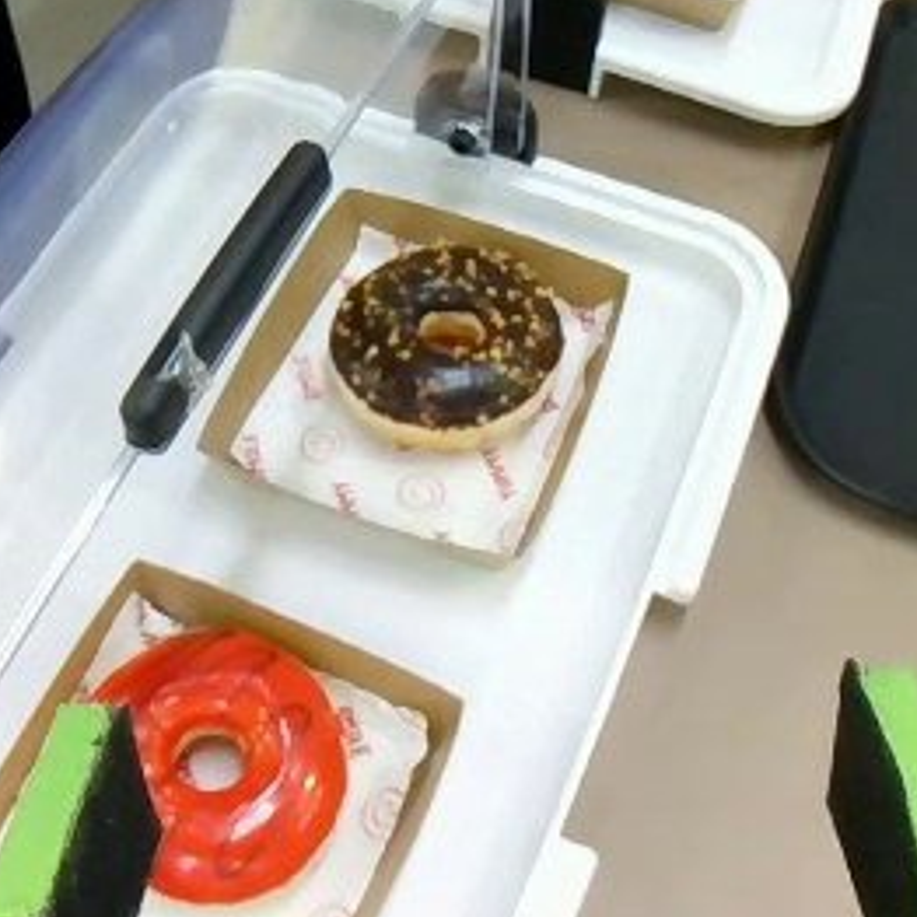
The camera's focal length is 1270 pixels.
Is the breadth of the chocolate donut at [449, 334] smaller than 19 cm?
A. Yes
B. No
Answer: A
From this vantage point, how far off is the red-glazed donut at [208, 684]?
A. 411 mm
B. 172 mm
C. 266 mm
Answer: A
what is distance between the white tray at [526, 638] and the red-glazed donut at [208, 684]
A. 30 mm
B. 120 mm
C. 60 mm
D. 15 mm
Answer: B
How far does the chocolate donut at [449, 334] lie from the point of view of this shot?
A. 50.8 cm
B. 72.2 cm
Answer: A
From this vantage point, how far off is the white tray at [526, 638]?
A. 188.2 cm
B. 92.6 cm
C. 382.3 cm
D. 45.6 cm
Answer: D
